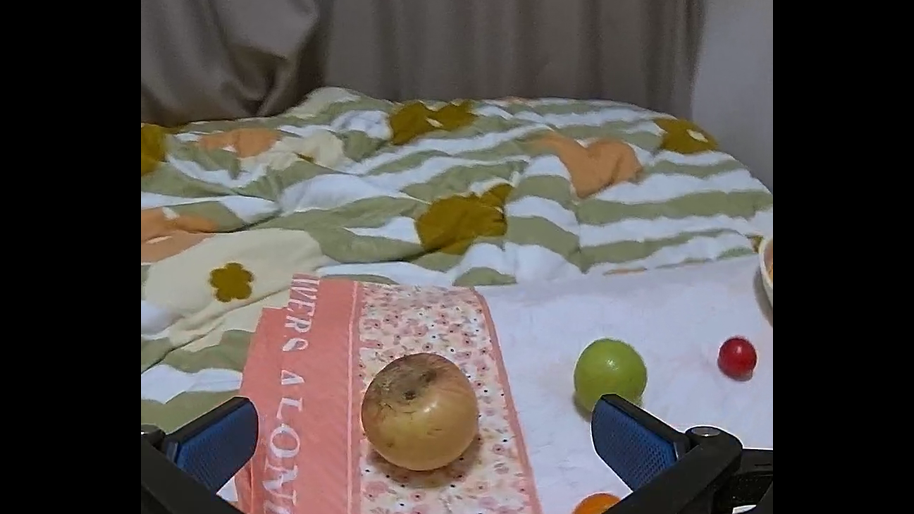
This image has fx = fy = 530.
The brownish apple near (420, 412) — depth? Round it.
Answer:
Around 29 cm.
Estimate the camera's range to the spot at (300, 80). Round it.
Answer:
It's roughly 136 cm from the lens.
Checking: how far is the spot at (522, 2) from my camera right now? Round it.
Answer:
I'd say 137 cm.
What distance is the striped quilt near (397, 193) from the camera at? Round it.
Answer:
About 95 cm.
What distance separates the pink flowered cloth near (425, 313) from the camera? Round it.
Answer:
Roughly 44 cm from the viewpoint.
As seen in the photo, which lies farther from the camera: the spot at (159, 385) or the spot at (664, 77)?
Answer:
The spot at (664, 77), it's more distant.
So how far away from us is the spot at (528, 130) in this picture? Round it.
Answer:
The spot at (528, 130) sits about 117 cm away.
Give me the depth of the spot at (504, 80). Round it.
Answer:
It's about 150 cm away.
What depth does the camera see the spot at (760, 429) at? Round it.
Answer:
Close to 33 cm.
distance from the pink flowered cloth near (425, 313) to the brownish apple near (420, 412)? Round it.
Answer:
Estimated: 16 cm.
